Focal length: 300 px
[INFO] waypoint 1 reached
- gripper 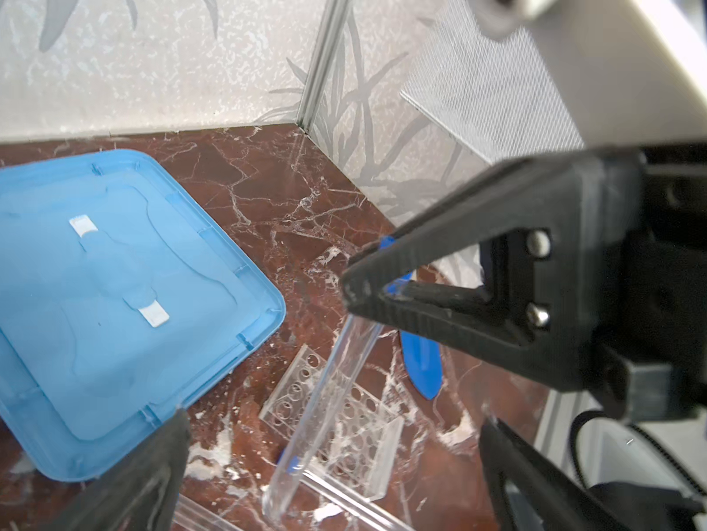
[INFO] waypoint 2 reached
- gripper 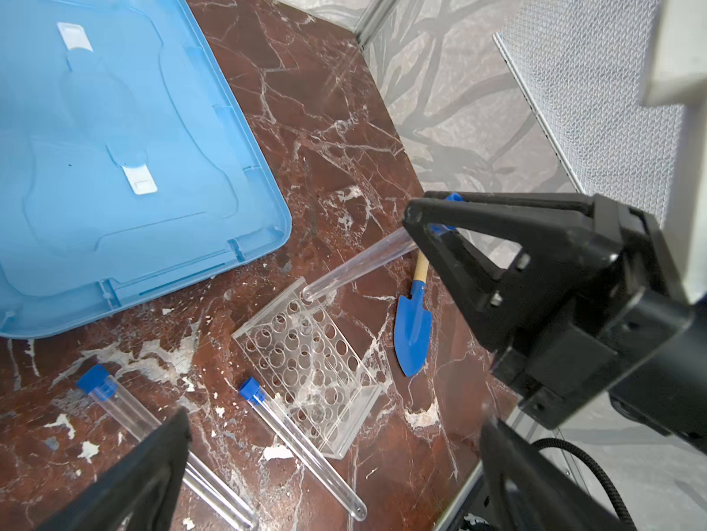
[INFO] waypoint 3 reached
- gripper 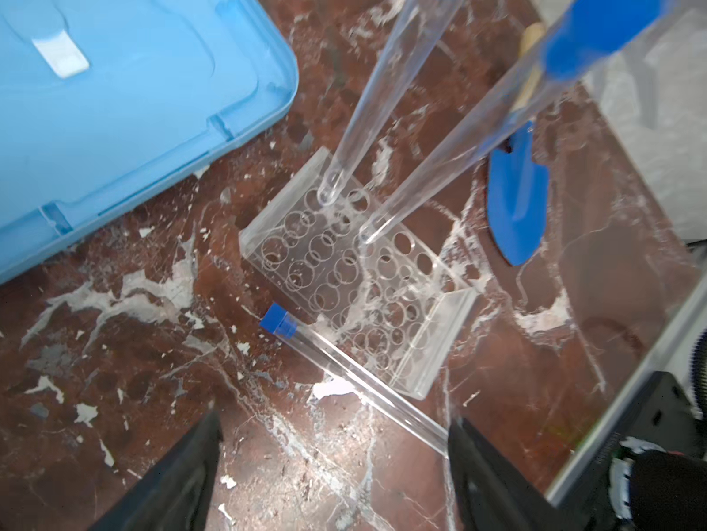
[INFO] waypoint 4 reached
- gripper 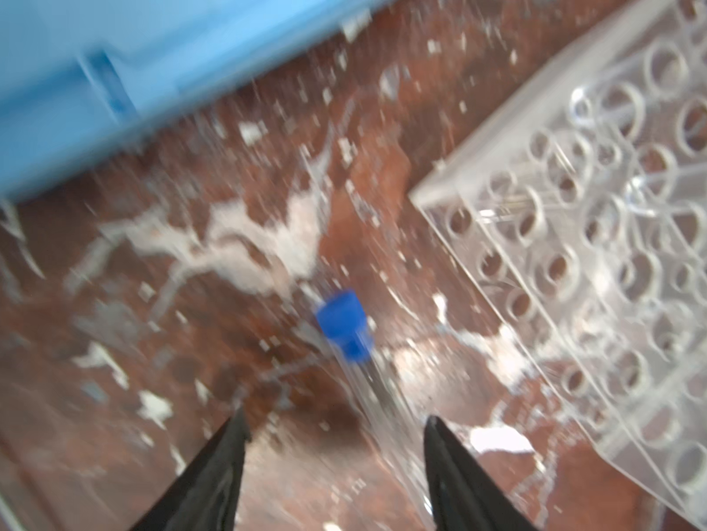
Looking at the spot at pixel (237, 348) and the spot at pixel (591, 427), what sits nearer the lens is the spot at pixel (237, 348).
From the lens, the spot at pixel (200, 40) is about 8.8 centimetres away.
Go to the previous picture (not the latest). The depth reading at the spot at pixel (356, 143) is 14.8 centimetres.
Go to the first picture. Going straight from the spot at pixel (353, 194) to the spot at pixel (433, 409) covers 39.5 centimetres.
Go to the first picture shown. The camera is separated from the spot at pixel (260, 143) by 58.2 centimetres.
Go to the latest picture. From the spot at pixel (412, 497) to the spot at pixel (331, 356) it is 6.4 centimetres.
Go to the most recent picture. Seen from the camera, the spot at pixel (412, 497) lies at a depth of 12.1 centimetres.
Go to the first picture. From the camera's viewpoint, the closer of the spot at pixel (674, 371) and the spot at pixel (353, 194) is the spot at pixel (674, 371).
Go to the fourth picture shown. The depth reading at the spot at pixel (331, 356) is 11.0 centimetres.
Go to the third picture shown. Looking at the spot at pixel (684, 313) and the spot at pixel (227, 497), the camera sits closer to the spot at pixel (227, 497).
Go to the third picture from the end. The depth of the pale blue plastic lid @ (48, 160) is 21.0 centimetres.
